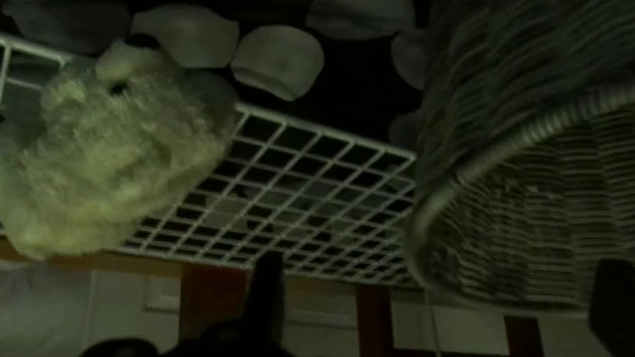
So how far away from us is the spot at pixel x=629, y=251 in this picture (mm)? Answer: 351
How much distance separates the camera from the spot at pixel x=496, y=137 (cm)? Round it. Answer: 20
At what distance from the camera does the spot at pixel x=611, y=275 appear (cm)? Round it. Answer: 15
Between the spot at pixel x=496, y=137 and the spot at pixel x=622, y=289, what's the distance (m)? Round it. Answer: 0.07
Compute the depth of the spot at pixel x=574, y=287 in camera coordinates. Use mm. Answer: 349
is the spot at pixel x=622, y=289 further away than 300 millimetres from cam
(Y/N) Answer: N
